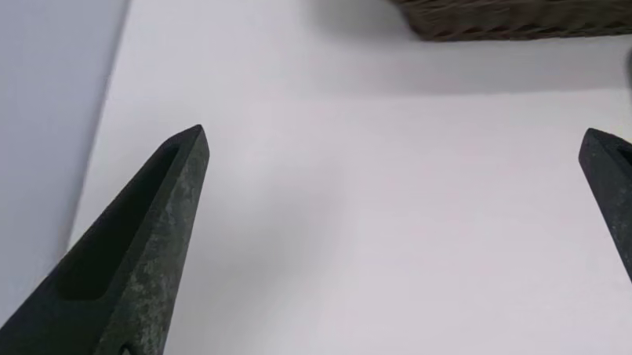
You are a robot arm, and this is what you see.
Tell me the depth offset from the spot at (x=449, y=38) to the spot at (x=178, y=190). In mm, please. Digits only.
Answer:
-285
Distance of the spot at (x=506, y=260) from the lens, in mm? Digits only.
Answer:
326
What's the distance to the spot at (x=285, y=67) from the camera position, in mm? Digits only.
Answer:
420
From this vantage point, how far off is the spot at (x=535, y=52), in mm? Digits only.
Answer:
379
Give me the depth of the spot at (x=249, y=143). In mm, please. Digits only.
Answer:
400
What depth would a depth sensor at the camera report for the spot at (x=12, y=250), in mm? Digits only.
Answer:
353
